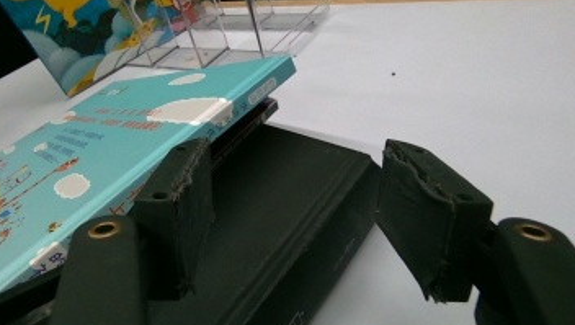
Operator: Nearer to camera: point <570, 103>, or point <281, 54>?
Robot: The nearer one is point <570, 103>.
Operator: By how much does the camera's distance to point <365, 268> exceed its distance to point <206, 268> in cm?
Robot: That's about 3.0cm.
Operator: depth of point <396, 12>
Measure in cm.
Robot: 38.2cm or so.
Operator: What distance is there between point <365, 268> and point <10, 116> in cm?
Robot: Approximately 42.0cm.
Operator: Does the gap between the lens and point <10, 116> exceed 26cm? Write 1 for yes and 0 for no.
Robot: 1
Operator: From this vantage point, how far off is point <237, 113> in cm?
Robot: That's 16.2cm.
